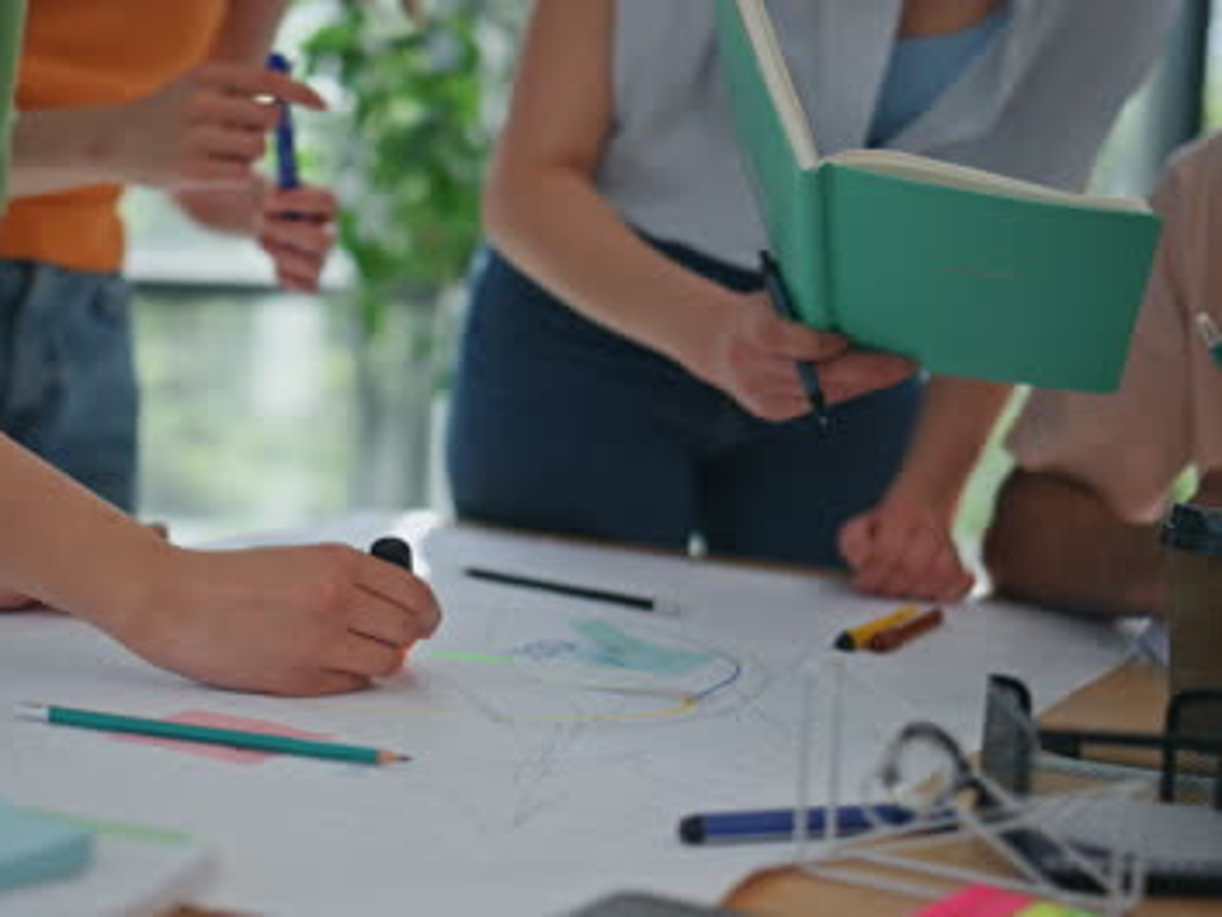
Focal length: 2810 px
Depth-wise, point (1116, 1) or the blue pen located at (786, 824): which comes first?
the blue pen located at (786, 824)
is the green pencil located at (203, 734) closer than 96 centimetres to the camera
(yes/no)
no
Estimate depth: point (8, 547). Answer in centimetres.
125 centimetres
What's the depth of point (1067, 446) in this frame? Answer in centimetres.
168 centimetres
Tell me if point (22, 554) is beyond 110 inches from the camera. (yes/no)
no
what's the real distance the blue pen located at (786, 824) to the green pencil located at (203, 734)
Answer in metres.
0.26 metres
